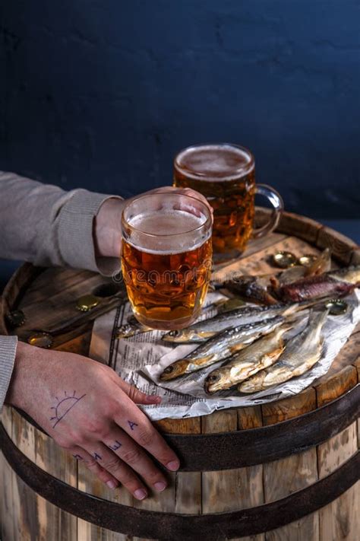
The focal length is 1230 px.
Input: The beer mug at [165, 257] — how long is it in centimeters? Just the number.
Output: 12.7
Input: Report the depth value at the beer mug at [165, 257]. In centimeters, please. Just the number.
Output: 110.7
